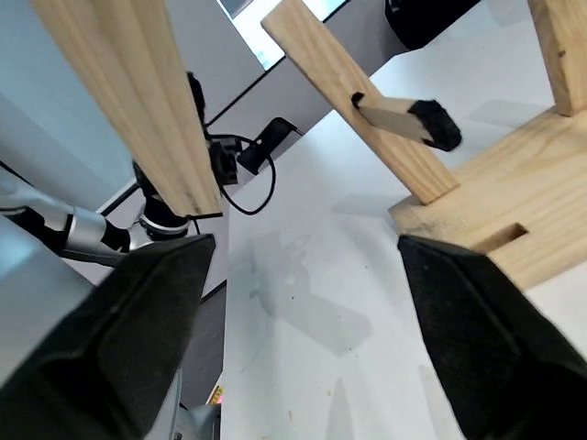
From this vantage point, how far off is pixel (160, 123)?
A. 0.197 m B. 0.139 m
B
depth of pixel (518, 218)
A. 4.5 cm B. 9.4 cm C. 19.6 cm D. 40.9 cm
C
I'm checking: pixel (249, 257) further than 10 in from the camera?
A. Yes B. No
A
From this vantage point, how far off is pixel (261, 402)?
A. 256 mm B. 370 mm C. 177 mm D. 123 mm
A
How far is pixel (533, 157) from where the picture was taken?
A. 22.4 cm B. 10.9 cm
A
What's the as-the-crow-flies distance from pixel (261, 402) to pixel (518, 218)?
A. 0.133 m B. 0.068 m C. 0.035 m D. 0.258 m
D
